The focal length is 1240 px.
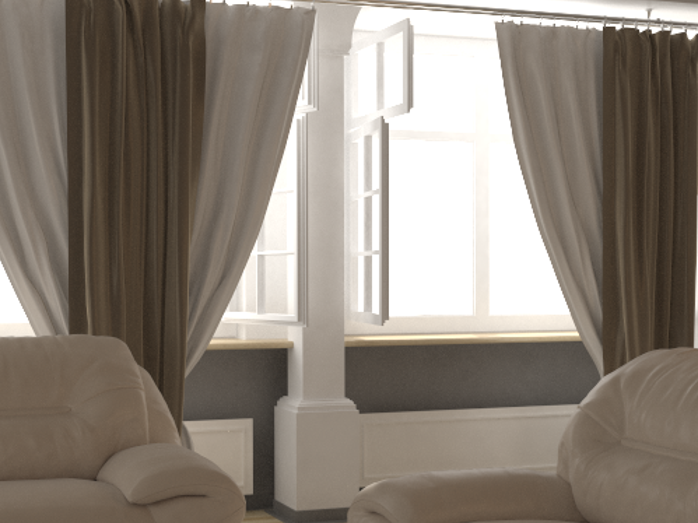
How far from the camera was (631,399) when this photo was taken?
3.30 m

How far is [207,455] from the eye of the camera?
5.60 meters

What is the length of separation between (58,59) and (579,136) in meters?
2.32

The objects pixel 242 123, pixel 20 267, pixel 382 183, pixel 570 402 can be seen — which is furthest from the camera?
pixel 570 402

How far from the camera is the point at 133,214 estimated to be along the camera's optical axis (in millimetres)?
4811

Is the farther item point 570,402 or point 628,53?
point 570,402

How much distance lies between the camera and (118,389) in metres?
4.04

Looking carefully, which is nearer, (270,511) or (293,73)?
(293,73)

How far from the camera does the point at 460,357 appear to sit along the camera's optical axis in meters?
6.21

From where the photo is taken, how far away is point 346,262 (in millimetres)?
6098

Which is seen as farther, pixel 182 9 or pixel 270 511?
pixel 270 511

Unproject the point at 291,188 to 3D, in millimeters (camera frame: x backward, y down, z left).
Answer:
(-5383, -317, 250)

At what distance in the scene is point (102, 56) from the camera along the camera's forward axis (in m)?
4.76

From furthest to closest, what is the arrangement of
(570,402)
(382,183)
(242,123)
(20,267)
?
1. (570,402)
2. (382,183)
3. (242,123)
4. (20,267)

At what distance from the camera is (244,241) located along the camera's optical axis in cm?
503

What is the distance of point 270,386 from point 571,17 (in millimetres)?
2151

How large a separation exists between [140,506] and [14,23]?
210cm

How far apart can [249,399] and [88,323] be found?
132 centimetres

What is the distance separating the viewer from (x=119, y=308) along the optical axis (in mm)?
4716

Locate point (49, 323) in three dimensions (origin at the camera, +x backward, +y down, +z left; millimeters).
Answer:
(-4730, 240, 1156)

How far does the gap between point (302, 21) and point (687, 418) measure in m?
2.67

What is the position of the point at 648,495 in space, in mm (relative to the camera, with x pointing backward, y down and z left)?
(-3000, 563, -717)

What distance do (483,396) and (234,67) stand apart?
221 centimetres
